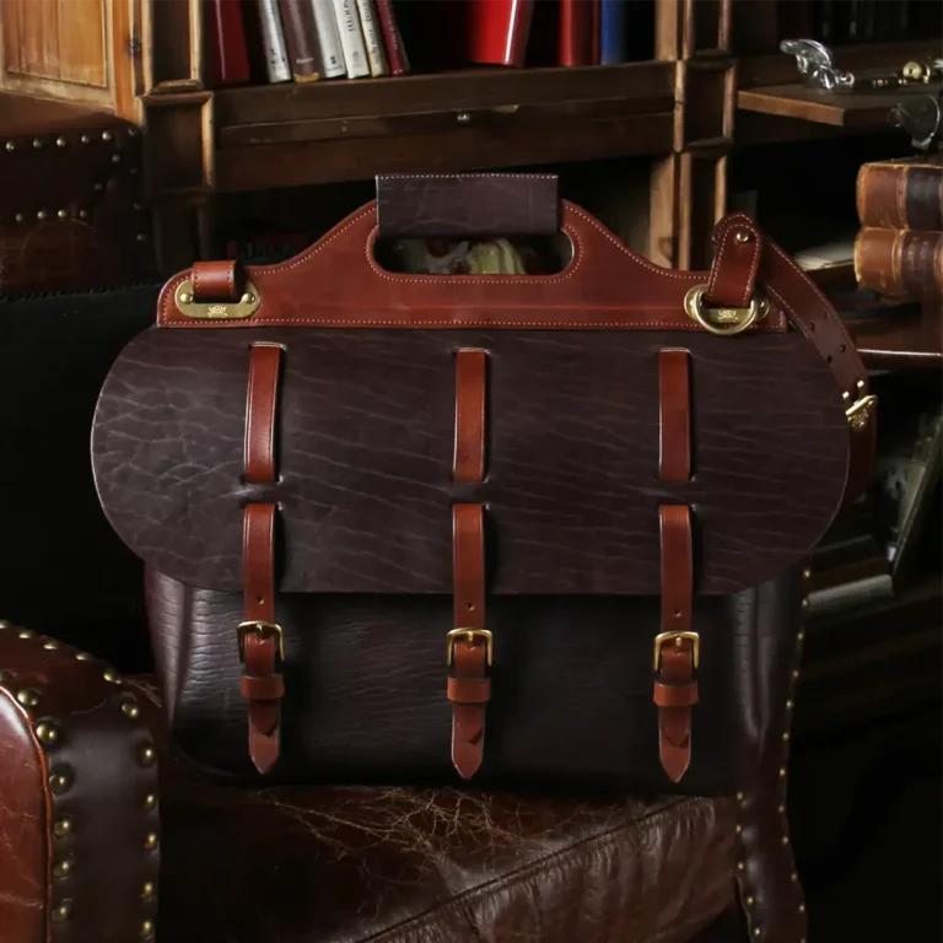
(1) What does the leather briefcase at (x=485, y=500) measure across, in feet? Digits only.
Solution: 1.5
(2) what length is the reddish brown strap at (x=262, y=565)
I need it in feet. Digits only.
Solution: 0.9
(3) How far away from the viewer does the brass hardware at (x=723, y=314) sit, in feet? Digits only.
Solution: 4.7
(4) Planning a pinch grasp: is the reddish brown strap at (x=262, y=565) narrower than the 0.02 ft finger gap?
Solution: no
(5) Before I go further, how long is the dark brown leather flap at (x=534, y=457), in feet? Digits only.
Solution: 1.5
